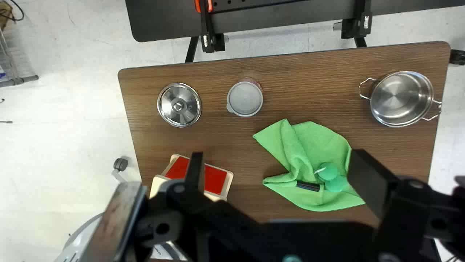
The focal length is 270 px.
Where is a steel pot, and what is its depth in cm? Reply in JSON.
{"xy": [401, 98], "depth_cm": 49.7}
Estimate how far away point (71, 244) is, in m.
0.951
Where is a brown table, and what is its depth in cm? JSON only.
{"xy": [309, 79], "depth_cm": 52.5}
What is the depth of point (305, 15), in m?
0.490
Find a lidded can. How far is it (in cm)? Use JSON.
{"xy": [245, 98], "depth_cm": 50.9}
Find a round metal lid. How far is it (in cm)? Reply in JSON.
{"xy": [178, 105], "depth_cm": 58.7}
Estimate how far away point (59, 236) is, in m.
1.878
